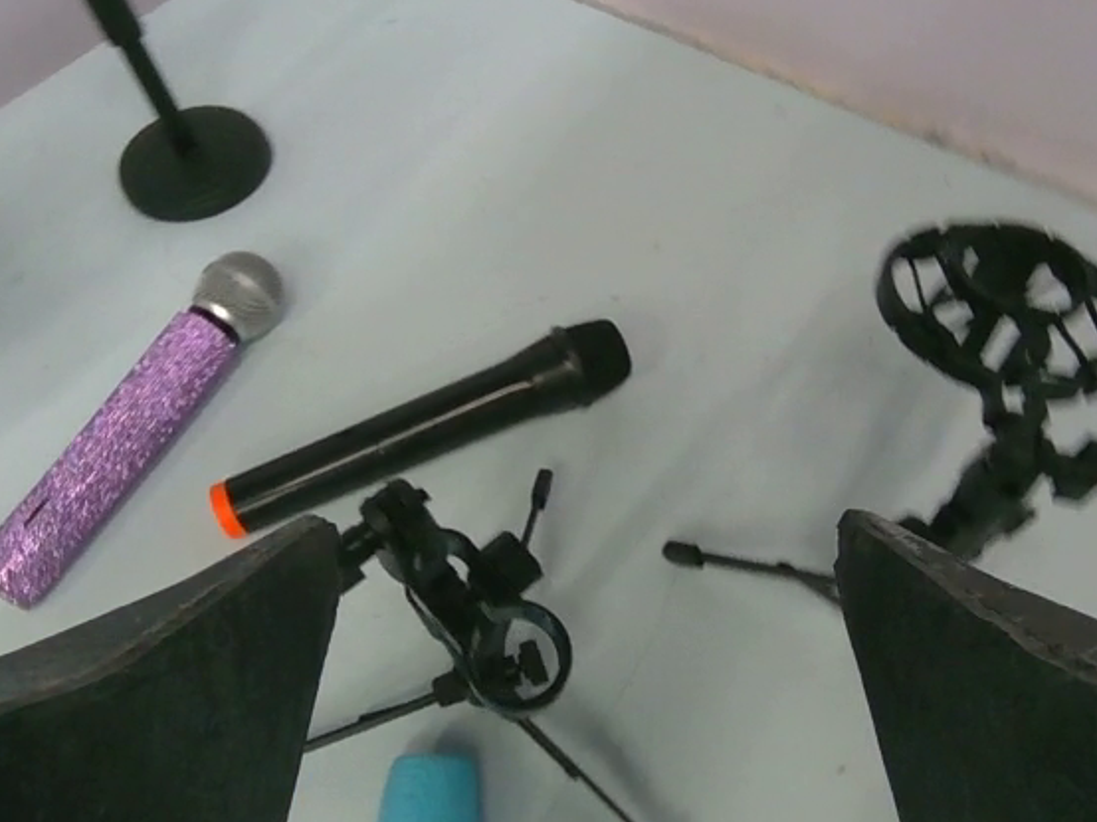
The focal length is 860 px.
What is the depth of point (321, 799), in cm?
40.2
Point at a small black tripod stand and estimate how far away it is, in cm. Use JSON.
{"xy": [480, 616], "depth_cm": 23.0}
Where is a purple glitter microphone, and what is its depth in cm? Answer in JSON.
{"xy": [24, 557], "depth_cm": 43.7}
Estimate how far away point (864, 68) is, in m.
0.630
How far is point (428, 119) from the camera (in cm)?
64.8
